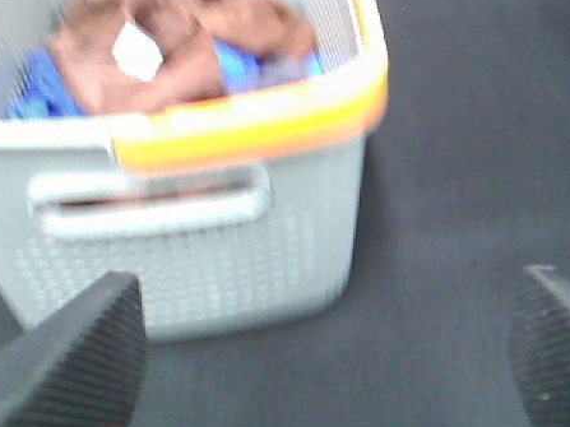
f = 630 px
Question: Say whether the rust-brown towel at x=176, y=42 is located less than 41 cm from the camera that shot this. (Y/N)
Answer: N.

Question: Say whether the grey perforated basket at x=214, y=240 is located less than 80 cm from the camera that shot this. (Y/N)
Answer: Y.

Question: Say whether pixel x=184, y=158 is located less than 19 cm from the camera that shot this. (Y/N)
Answer: N.

Question: Say whether pixel x=245, y=70 is located less than 30 cm from the camera that shot this. (Y/N)
Answer: N.

Question: Say whether pixel x=82, y=194 is located less than 20 cm from the camera that shot this. (Y/N)
Answer: N.

